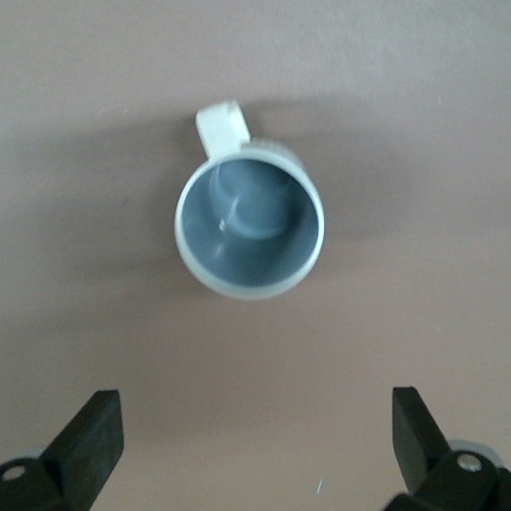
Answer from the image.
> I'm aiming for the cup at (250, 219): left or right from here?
left
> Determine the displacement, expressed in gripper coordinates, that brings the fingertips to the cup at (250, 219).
left by 17 millimetres, up by 43 millimetres and forward by 199 millimetres
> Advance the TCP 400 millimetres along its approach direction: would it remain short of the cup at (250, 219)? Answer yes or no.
no
